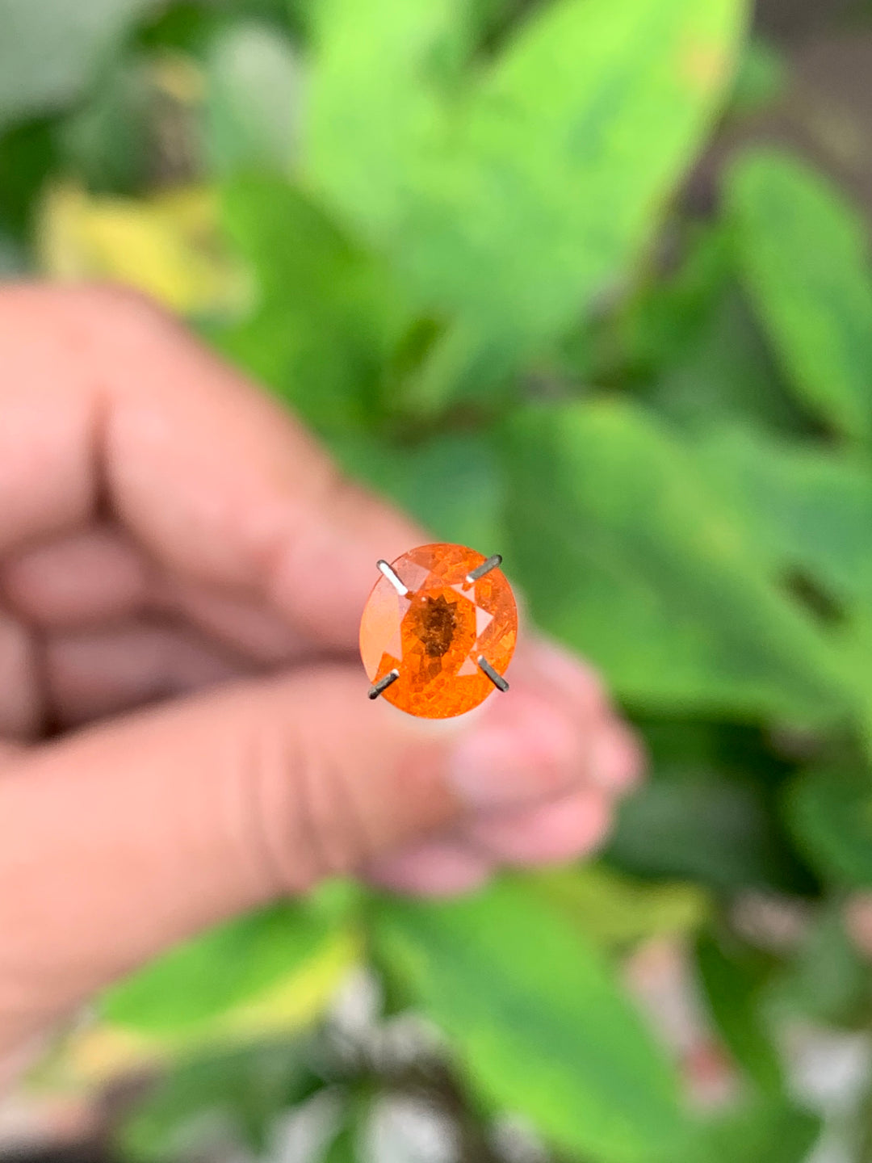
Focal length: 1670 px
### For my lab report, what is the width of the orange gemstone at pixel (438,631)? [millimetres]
approximately 9 mm

